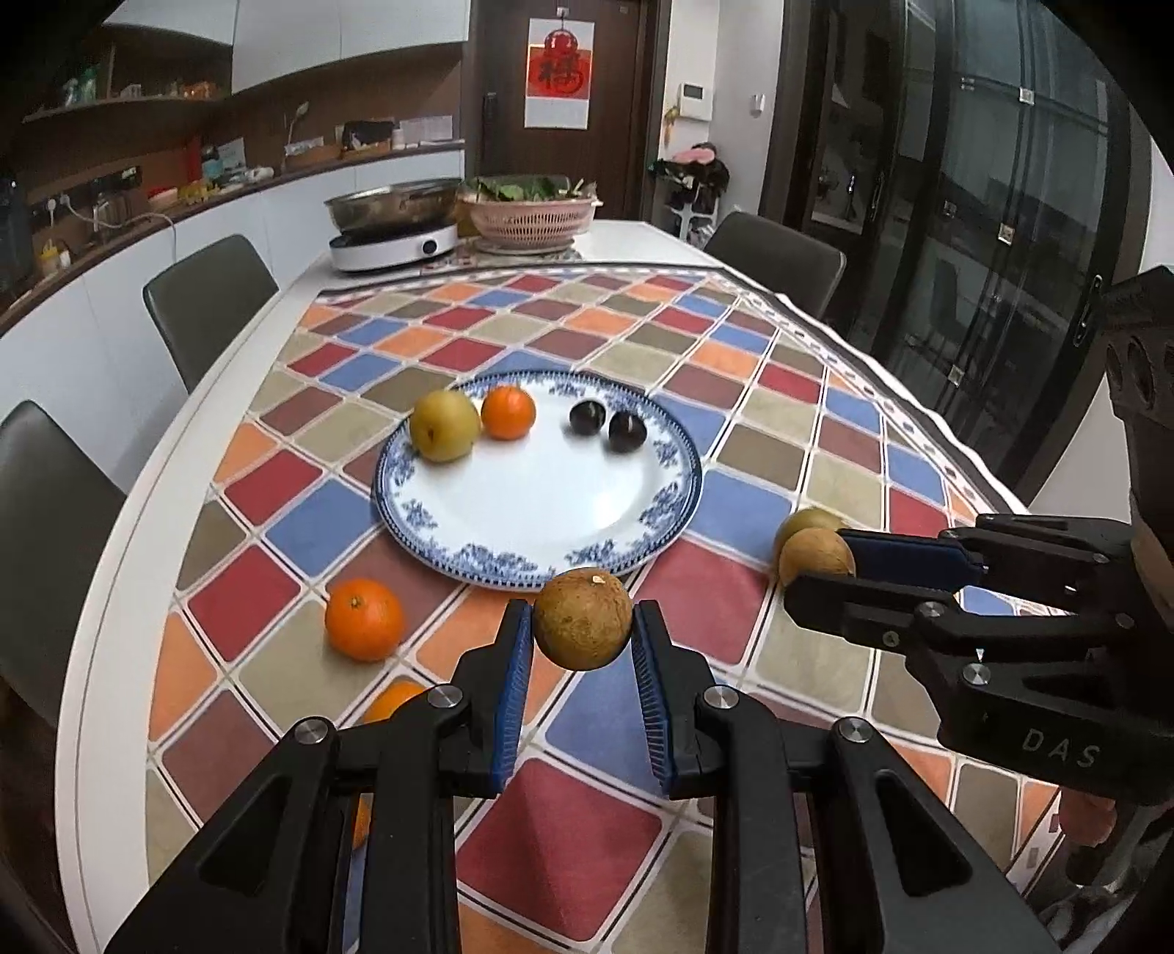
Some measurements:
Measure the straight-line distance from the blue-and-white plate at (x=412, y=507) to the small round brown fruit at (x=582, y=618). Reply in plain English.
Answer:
A string stretched from the blue-and-white plate at (x=412, y=507) to the small round brown fruit at (x=582, y=618) would measure 18.9 cm.
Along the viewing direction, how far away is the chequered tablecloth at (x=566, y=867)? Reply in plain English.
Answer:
The distance from the camera to the chequered tablecloth at (x=566, y=867) is 13.8 cm.
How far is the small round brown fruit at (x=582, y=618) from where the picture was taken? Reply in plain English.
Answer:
The small round brown fruit at (x=582, y=618) sits 10.6 cm from the camera.
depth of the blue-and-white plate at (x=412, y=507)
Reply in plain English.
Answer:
The camera sees the blue-and-white plate at (x=412, y=507) at a depth of 26.2 cm.
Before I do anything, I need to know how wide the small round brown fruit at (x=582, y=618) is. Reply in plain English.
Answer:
Edge to edge, the small round brown fruit at (x=582, y=618) spans 2.5 cm.
